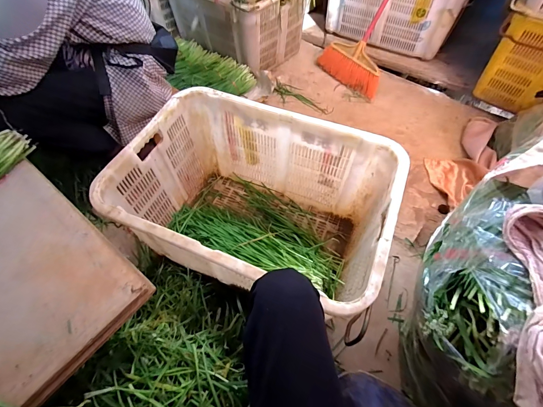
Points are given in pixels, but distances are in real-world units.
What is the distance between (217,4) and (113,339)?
1.247 m

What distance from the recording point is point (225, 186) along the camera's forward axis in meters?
1.056

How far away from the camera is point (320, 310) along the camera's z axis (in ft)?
1.358

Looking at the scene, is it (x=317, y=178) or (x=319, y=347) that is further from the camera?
(x=317, y=178)

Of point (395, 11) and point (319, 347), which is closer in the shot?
point (319, 347)

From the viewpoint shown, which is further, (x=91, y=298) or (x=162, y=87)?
(x=162, y=87)

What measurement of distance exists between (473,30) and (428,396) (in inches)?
78.21

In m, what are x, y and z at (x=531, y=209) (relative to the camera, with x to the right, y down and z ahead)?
(0.395, 0.010, 0.440)

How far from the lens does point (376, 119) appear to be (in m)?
1.274

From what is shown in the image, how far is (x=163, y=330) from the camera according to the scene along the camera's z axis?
0.578 m

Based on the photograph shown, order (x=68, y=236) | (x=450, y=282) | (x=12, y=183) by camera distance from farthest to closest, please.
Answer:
(x=12, y=183) > (x=68, y=236) > (x=450, y=282)

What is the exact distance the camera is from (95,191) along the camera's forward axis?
643 mm

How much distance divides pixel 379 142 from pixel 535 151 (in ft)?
0.950

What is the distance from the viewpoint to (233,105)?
81.6 centimetres

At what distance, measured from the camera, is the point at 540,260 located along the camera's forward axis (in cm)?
42.3

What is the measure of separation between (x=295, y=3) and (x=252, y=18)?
0.831ft

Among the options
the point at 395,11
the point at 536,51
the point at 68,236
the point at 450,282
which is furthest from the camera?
the point at 395,11

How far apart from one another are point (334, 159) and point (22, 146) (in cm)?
77.0

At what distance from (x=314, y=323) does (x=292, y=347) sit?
44 mm

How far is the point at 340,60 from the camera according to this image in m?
1.395

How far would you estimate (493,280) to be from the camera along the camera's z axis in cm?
43.8

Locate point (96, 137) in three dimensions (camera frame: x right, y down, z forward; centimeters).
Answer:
(-61.6, -23.2, 98.4)

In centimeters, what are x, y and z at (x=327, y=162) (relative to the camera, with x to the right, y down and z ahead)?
(16.7, -12.1, 85.4)
